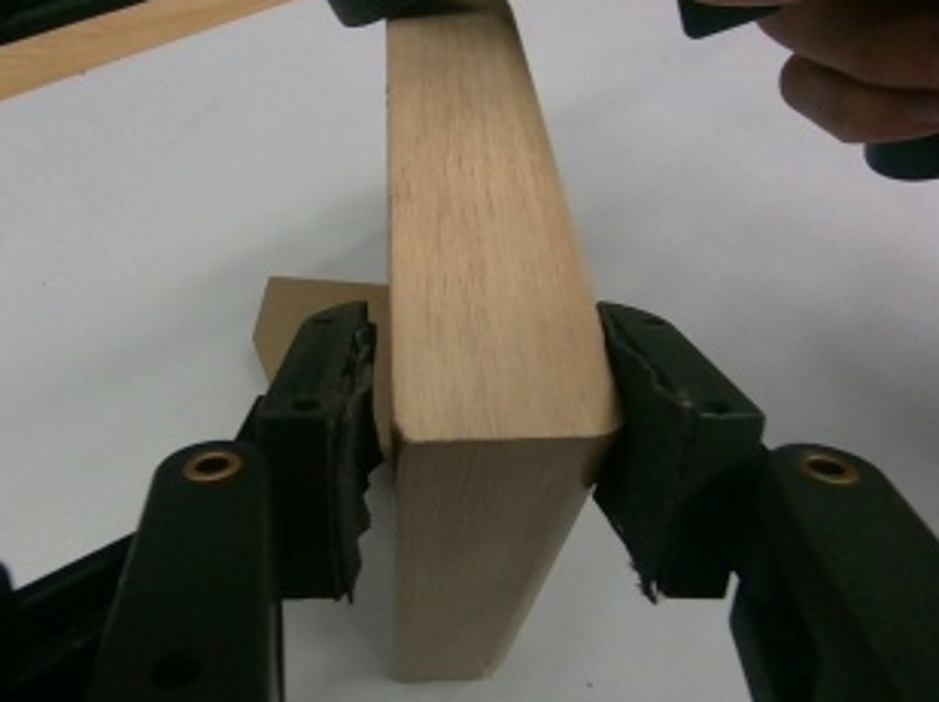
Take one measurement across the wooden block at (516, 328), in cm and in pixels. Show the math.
Actual size ≈ 2.5 cm
Endpoints: (394, 332), (598, 327)
Size in pixels = √((598 − 394)² + (332 − 327)²) = 204 px
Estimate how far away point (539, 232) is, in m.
0.091
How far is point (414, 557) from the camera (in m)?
0.096
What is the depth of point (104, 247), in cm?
26.2
